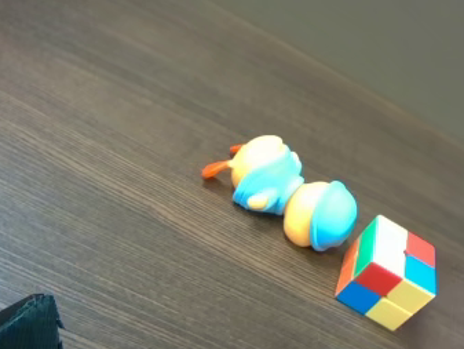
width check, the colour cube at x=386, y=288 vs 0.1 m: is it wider no
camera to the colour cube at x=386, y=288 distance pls The camera is 0.30 m from the colour cube at x=386, y=288.
